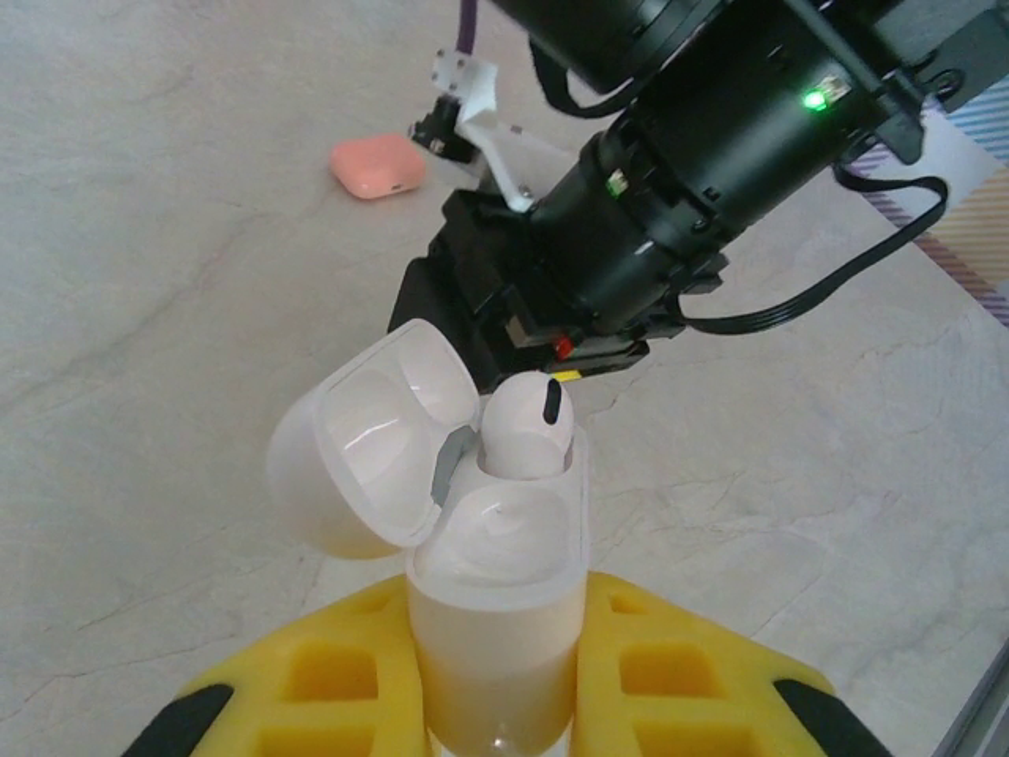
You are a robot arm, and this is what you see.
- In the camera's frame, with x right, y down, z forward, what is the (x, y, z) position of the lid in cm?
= (-1.7, 0.9, 7.2)
